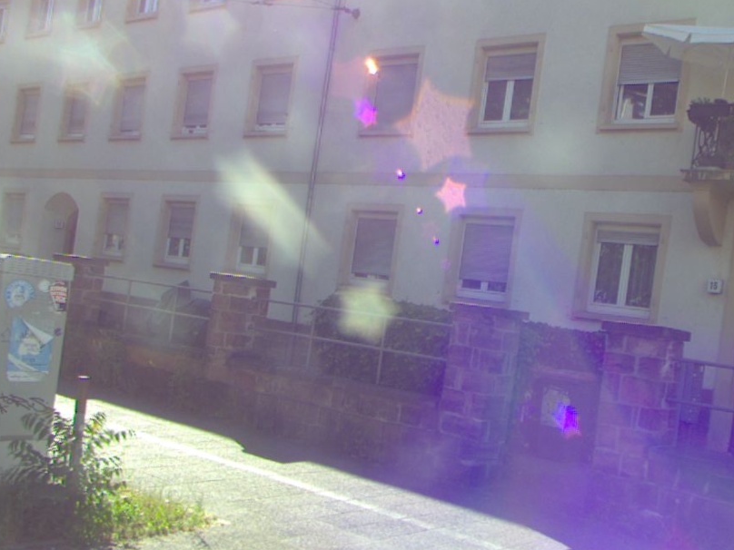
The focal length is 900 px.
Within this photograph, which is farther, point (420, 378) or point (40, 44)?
point (40, 44)

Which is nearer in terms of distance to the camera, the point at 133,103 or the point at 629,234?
the point at 629,234

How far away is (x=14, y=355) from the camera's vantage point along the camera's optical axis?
6.48 metres

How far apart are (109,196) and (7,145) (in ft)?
19.8

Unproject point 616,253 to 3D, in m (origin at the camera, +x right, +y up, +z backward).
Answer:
(4.14, 0.34, -14.55)

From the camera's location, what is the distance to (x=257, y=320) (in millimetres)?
10828

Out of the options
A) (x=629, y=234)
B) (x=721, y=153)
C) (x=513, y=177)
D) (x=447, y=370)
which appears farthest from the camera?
(x=513, y=177)

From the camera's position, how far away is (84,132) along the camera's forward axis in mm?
25446

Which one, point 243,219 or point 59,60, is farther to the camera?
point 59,60

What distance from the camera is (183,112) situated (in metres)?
22.6

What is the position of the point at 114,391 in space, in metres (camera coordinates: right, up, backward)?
(-3.12, -1.42, -11.61)

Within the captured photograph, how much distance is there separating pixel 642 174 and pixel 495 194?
285cm

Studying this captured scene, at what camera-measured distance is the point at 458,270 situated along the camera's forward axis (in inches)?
639

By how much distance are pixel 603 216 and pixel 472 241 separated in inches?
109

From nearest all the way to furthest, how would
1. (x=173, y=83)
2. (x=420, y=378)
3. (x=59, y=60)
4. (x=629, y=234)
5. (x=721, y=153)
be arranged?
1. (x=420, y=378)
2. (x=721, y=153)
3. (x=629, y=234)
4. (x=173, y=83)
5. (x=59, y=60)

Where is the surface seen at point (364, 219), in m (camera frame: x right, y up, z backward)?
(-0.01, 1.06, -18.06)

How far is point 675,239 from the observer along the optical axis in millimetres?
13314

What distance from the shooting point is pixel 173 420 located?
9.90m

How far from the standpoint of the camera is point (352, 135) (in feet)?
60.3

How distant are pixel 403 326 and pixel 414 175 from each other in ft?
25.7

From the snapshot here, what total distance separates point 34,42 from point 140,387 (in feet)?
63.5

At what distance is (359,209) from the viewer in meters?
18.0

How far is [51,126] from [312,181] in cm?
1109
